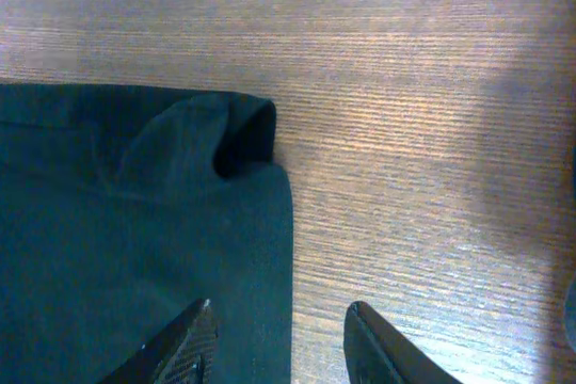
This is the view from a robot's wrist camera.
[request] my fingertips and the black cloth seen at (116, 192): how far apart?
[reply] roughly 15.7 centimetres
